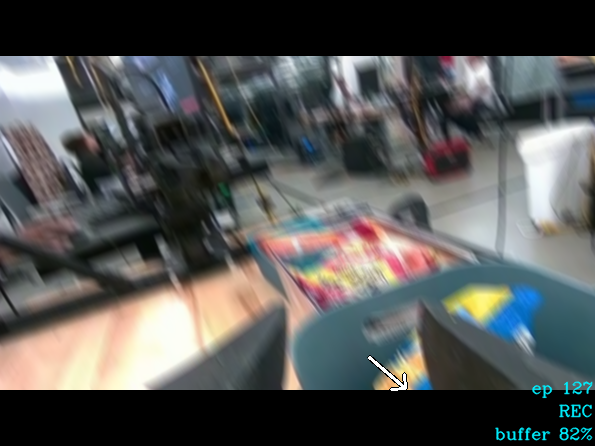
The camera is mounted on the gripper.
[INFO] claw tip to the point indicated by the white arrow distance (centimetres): 12.1
